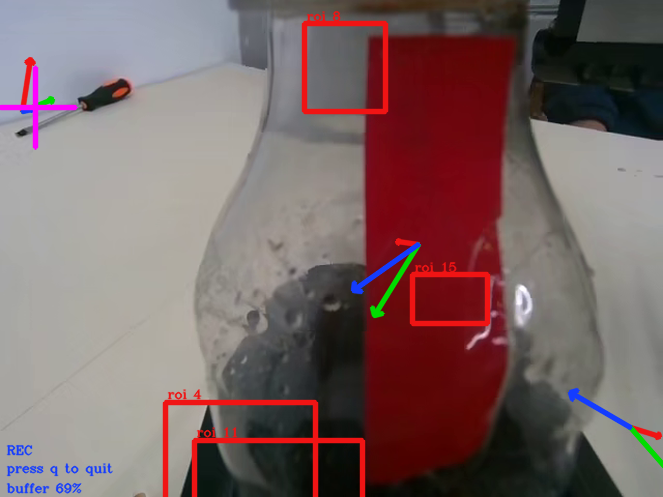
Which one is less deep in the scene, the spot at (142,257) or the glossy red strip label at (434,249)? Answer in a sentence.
That's the glossy red strip label at (434,249).

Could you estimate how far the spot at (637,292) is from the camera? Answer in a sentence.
The spot at (637,292) sits about 0.275 metres away.

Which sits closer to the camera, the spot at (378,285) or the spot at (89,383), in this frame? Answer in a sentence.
The spot at (378,285) is nearer.

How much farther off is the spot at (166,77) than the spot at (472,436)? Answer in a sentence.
It's 0.618 metres deeper.

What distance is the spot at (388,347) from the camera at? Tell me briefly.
0.071 metres.

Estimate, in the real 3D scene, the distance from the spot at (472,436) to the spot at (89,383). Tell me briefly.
0.217 metres or so.

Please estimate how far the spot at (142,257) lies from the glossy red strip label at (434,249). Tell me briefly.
0.274 metres or so.

